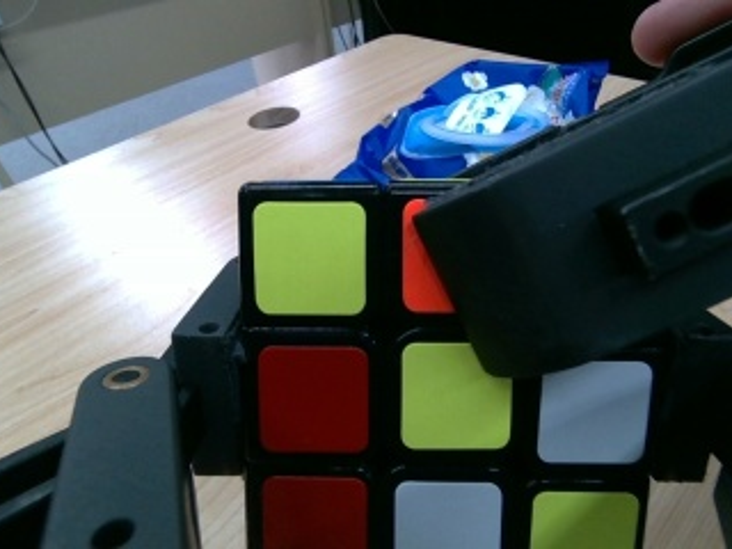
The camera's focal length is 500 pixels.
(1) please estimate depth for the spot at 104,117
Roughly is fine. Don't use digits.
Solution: One thousand five hundred twenty-one millimetres
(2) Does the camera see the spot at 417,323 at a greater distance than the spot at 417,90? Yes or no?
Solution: No
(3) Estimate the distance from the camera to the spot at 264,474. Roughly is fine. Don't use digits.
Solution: Seventy-nine millimetres
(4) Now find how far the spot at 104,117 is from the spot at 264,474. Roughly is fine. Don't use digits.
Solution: One thousand seven hundred seventeen millimetres
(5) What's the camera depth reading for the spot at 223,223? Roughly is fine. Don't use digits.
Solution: Three hundred forty-three millimetres
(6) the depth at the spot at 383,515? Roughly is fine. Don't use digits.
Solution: Seventy-eight millimetres
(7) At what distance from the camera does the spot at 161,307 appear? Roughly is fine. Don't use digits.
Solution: Two hundred eighty-four millimetres
